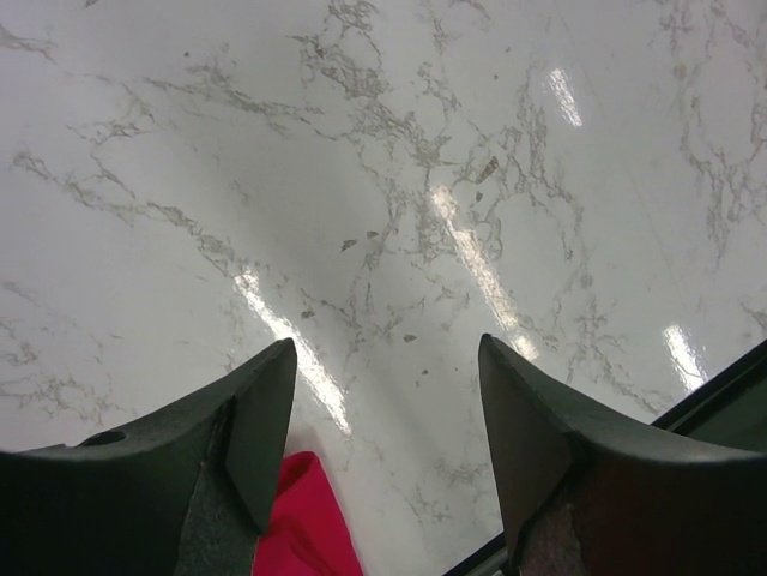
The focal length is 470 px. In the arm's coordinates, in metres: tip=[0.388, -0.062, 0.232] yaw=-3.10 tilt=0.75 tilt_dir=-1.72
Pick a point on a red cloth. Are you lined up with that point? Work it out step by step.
Red cloth: at (307, 543)
Going straight down, the gripper lands at: (338, 274)
Offset right in the picture ≈ -0.031 m
Offset up in the picture ≈ -0.194 m
Picture right, in the arm's axes = (cos(yaw), sin(yaw)) = (cos(-3.10), sin(-3.10)) = (-0.999, -0.042)
Picture up, in the arm's axes = (-sin(yaw), cos(yaw)) = (0.042, -0.999)
Move = offset right × picture right + offset up × picture up = -0.031 × (-0.999, -0.042) + (-0.194) × (0.042, -0.999) = (0.023, 0.195) m
Goal = tip + move = (0.388, -0.062) + (0.023, 0.195) = (0.411, 0.133) m
Length of the move = √(0.023² + 0.195²) = 0.196 m
Lined up (within 0.02 m)? 0.196 ≥ 0.02, so no
